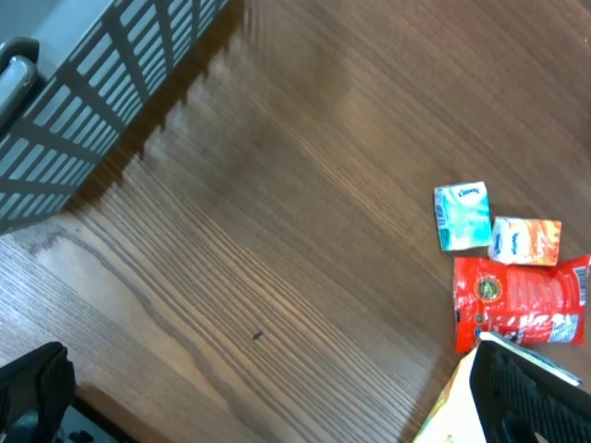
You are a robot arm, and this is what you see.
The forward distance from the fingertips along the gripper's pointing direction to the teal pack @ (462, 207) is 331 mm.
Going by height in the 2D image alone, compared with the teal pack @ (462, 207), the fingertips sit lower.
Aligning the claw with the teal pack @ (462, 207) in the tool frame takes 208 mm right and 105 mm down.
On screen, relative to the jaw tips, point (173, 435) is lower.
